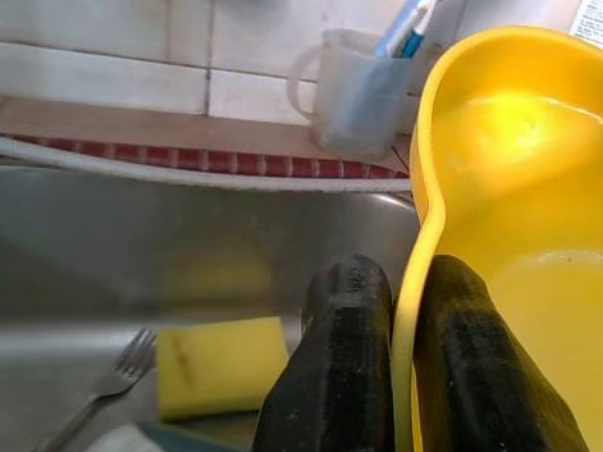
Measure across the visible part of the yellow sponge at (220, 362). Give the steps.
Actual size ≈ 6.6 cm
Endpoints: (217, 324), (226, 412)
Size in pixels = sqrt((226 - 217)^2 + (412 - 324)^2) = 88 px
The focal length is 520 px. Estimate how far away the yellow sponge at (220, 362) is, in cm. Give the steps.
Distance from the camera = focal length * actual size / size in pixels = 520 * 6.6 / 88 = 39.0 cm
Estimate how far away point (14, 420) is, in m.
0.333
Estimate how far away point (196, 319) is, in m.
0.401
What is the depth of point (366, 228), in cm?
38.5
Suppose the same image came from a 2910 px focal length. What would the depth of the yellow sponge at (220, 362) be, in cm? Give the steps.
Distance from the camera = focal length * actual size / size in pixels = 2910 * 6.6 / 88 = 218.2 cm
